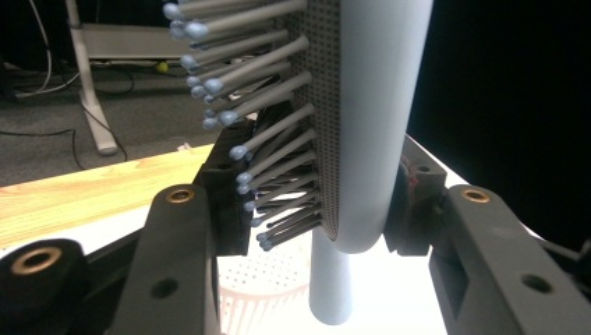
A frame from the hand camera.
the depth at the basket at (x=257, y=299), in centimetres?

Its depth is about 28.6 cm.

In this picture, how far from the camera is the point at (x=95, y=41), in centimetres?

Roughly 130.3 cm.

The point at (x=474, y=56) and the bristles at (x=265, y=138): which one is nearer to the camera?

Going with the bristles at (x=265, y=138).

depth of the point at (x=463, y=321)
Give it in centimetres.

It's about 6.5 cm away.

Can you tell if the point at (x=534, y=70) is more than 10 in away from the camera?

yes

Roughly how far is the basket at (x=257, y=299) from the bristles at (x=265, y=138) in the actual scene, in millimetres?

Somewhere around 248 mm.

